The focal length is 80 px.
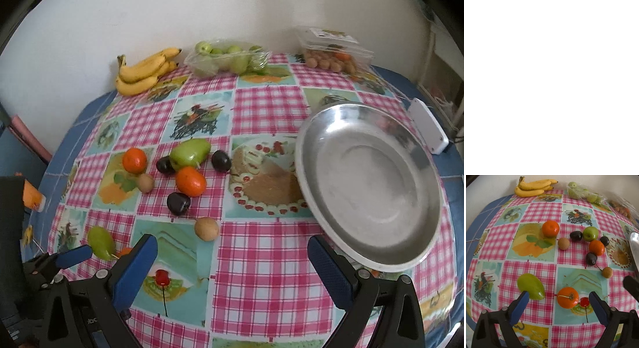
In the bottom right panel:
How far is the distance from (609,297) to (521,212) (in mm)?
368

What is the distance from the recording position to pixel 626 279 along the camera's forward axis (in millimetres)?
142

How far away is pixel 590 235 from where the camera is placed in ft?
0.533

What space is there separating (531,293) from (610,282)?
0.172 meters

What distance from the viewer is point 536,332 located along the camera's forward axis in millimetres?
114

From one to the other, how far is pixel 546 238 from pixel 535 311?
16.5 cm

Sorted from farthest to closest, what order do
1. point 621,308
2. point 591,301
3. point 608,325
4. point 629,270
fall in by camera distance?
point 629,270, point 621,308, point 591,301, point 608,325

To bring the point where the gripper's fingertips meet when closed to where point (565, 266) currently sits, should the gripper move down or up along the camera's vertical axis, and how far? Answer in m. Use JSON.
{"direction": "up", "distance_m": 0.037}

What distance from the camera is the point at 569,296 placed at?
0.115 m

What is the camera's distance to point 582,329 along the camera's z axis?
11.4cm

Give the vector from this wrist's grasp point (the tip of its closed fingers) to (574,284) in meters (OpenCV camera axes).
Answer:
(0.033, -0.001, 0.026)

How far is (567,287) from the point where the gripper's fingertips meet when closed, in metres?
0.016

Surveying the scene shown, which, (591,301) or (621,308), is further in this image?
(621,308)

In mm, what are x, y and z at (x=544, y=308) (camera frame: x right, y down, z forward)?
(-16, 89, 135)

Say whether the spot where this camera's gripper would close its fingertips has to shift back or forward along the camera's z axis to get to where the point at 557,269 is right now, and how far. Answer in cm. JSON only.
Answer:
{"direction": "forward", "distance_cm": 3.9}

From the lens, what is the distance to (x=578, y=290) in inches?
5.80

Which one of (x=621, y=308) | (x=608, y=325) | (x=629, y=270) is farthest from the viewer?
(x=629, y=270)

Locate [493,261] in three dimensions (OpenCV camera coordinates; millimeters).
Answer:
(-154, -3, 175)

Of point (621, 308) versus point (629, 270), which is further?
point (629, 270)

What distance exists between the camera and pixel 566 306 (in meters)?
0.116

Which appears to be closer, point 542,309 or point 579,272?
point 542,309

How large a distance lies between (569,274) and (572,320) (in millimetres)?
94

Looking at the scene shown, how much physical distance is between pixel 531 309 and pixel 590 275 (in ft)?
0.460

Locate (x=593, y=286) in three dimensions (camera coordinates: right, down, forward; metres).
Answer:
(0.086, 0.051, 0.149)

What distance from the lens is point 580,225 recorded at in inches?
8.36

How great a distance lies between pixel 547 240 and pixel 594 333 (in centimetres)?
24.2

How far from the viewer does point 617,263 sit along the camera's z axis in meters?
0.168
